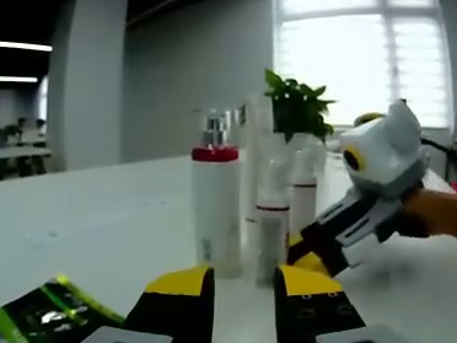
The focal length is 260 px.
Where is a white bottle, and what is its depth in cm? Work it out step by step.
Location: (215, 157)
Opposite edges: (192, 195), (237, 194)
Size in pixels = sqrt((237 - 192)^2 + (195 - 194)^2) = 45 px
Physical size ≈ 4.2 cm
Depth = focal length * physical size / size in pixels = 260 * 4.2 / 45 = 24.3 cm
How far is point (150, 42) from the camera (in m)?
3.39
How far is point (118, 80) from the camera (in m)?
2.65
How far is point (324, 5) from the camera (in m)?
2.20
